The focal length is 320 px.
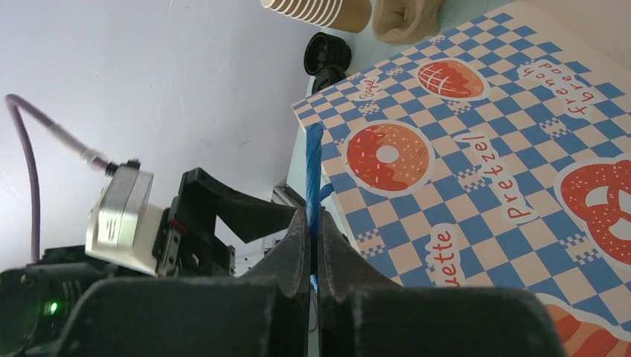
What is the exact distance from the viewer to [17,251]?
68.6 cm

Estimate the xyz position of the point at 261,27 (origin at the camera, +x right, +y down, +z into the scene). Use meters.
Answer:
(-0.136, -0.362, 0.766)

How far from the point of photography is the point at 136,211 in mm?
209

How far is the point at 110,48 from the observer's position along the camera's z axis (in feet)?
2.09

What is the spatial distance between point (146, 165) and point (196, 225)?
0.56 metres

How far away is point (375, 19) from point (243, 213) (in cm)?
39.1

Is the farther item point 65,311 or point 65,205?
point 65,205

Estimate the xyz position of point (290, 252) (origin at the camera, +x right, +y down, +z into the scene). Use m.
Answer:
(-0.008, 0.021, 0.092)

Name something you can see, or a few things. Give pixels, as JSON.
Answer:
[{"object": "blue handle", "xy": [314, 171]}]

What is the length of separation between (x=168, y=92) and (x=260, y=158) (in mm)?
284

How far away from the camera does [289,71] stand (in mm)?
841

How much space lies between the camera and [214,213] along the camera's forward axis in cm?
31.7

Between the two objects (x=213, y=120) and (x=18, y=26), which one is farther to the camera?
(x=213, y=120)

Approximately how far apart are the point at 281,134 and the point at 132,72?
383 mm

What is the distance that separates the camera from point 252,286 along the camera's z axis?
1.32 inches

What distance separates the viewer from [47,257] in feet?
1.01

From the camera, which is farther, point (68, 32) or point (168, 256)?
point (68, 32)

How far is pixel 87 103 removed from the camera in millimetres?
651
